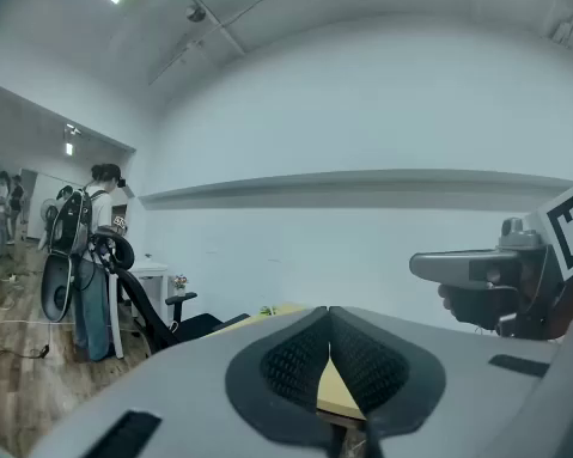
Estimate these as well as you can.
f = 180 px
Which has the larger depth value, the spot at (355, 194) or the spot at (181, 194)?
(A) the spot at (181, 194) (B) the spot at (355, 194)
Answer:
A
Which has the larger depth value, the spot at (365, 232) or the spot at (239, 107)?
(A) the spot at (239, 107) (B) the spot at (365, 232)
Answer:
A
Which has the larger depth value, the spot at (229, 208) or the spot at (304, 207)?
(A) the spot at (304, 207) (B) the spot at (229, 208)
Answer:
B
The spot at (239, 107) is how far from the spot at (304, 207)?
(A) 24.0 in (B) 41.9 in
Answer:
B
How far is the spot at (355, 194) from the spot at (365, 232)?
(A) 4.3 in (B) 9.2 in
Answer:
B
